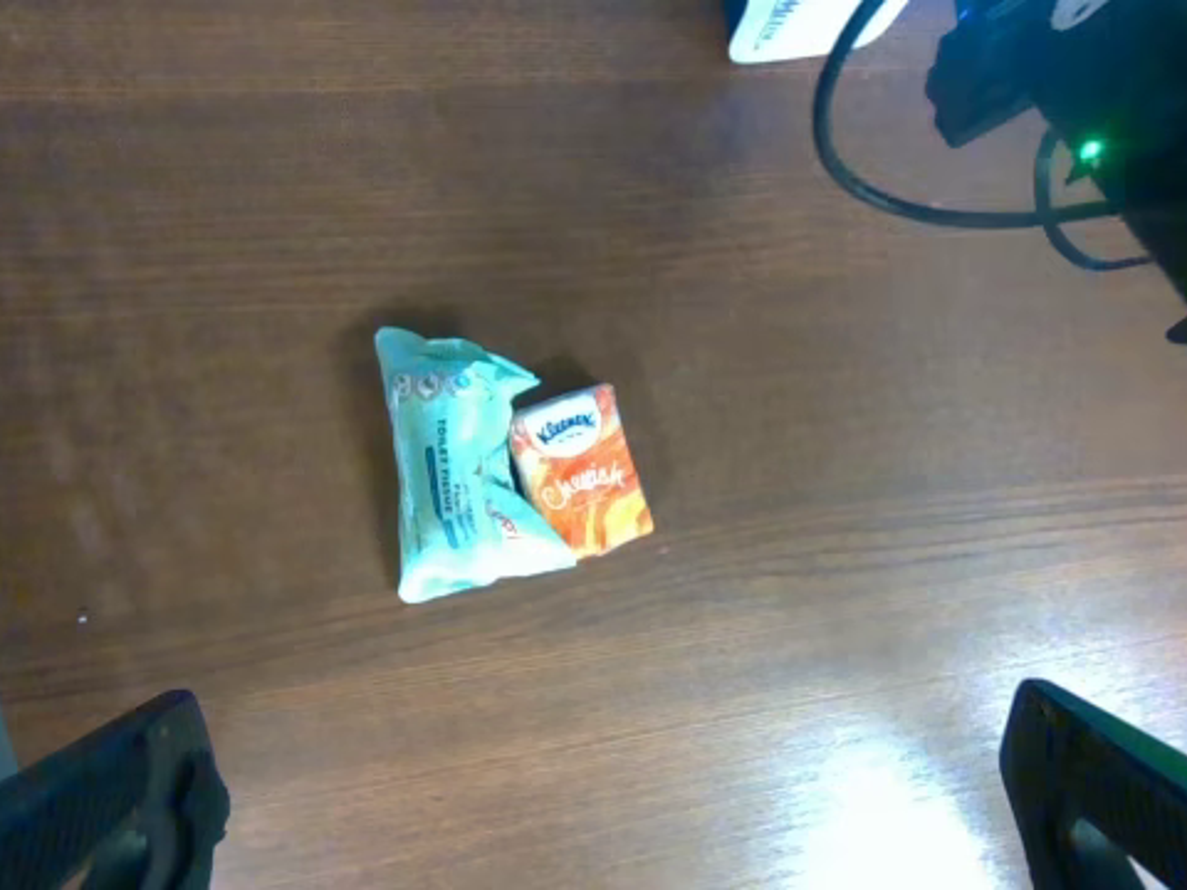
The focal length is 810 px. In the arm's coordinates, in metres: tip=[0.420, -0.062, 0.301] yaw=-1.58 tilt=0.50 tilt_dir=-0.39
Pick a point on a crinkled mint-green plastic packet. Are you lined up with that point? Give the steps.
Crinkled mint-green plastic packet: at (476, 535)
Going straight down, the gripper lands at: (490, 524)
Gap right in the picture ≈ -0.006 m
Gap up in the picture ≈ -0.005 m
Picture right, in the arm's axes = (cos(yaw), sin(yaw)) = (cos(-1.58), sin(-1.58)) = (-0.009, -1.000)
Picture up, in the arm's axes = (-sin(yaw), cos(yaw)) = (1.000, -0.009)
Move = gap right · picture right + gap up · picture up = -0.006 · (-0.009, -1.000) + (-0.005) · (1.000, -0.009) = (-0.005, 0.006) m
Target = tip + move = (0.420, -0.062) + (-0.005, 0.006) = (0.415, -0.056) m
Length of the move = √((-0.005)² + 0.006²) = 0.008 m
Lined up (within 0.02 m)? 0.008 < 0.02, so yes
